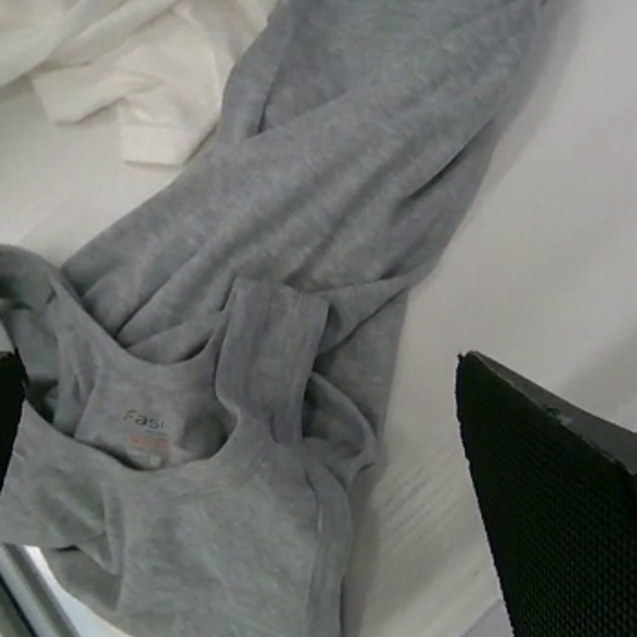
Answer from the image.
**Question:** how much do we shift the wrist sideways to center the fingers on the grey cloth at <209, 348>
**Answer:** Just about 1.5 cm to the left.

**Question:** Along the gripper's forward direction, how far do the fingertips have left to the grey cloth at <209, 348>?
**Answer:** The grey cloth at <209, 348>: 9.9 cm.

